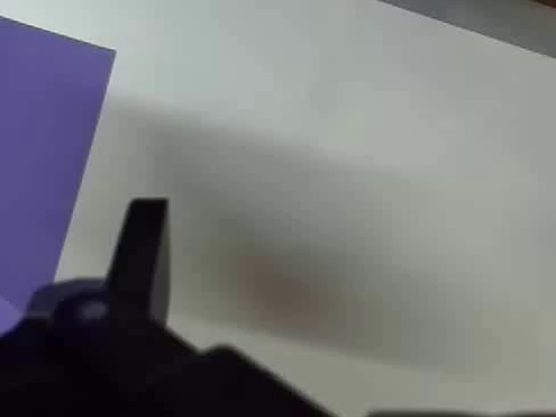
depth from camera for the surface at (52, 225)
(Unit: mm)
644
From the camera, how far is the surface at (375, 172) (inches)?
26.3
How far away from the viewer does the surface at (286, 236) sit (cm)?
68.2
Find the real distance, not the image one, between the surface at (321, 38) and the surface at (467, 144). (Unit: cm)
15.1
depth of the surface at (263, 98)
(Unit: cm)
62.7
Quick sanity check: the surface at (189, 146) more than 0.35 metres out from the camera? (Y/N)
Y
